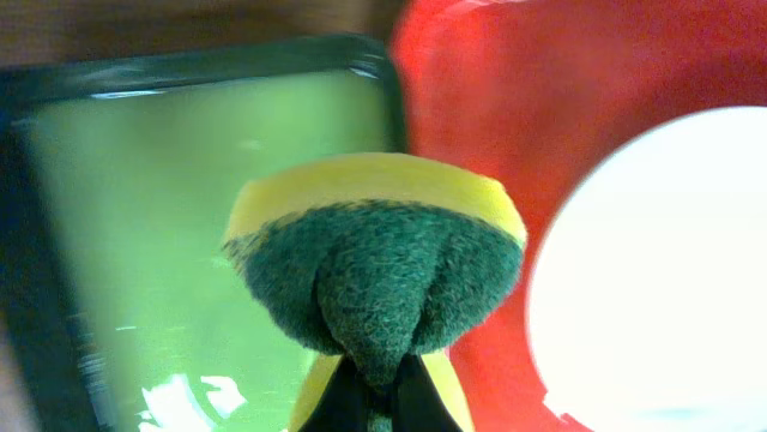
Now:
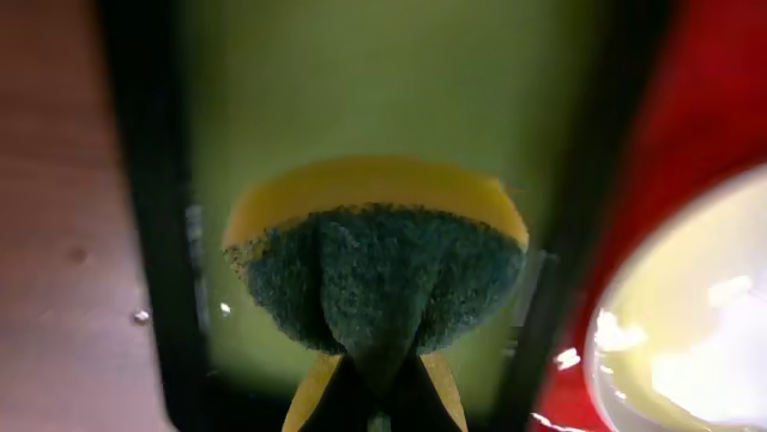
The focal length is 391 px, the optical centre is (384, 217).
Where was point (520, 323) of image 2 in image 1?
hidden
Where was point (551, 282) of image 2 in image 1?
hidden
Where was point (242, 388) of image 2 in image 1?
out of view
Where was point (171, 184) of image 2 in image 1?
[61, 345]
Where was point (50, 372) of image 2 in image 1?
out of view
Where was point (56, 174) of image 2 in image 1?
out of view
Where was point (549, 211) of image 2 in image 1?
hidden
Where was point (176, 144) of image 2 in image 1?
[61, 307]
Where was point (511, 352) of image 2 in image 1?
hidden
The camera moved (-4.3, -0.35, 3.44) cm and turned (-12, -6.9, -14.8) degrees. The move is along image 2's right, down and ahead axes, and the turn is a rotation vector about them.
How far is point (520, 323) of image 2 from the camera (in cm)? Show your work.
Same point in image 1: hidden, so can't triangulate
Depth by eye ≈ 20.0 cm
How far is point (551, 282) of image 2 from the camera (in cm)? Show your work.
Same point in image 1: hidden, so can't triangulate
Depth by eye ≈ 17.6 cm
